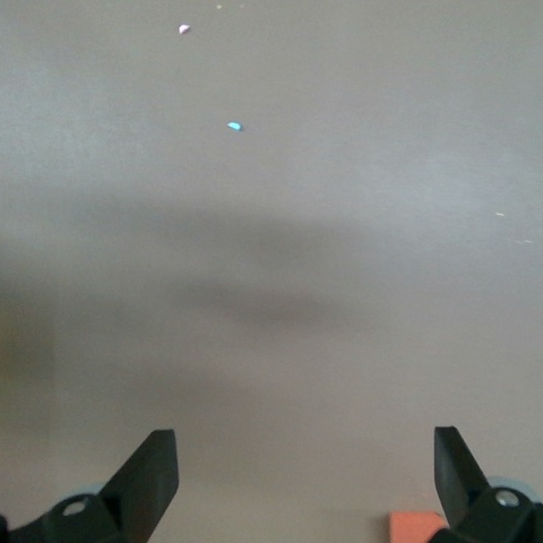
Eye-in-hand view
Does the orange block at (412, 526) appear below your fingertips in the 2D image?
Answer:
Yes.
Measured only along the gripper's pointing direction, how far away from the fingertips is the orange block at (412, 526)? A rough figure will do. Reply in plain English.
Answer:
Estimated 30 centimetres.
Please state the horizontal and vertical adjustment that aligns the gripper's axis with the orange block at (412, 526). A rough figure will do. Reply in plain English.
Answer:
Adjust 10 centimetres to the right and 26 centimetres down.
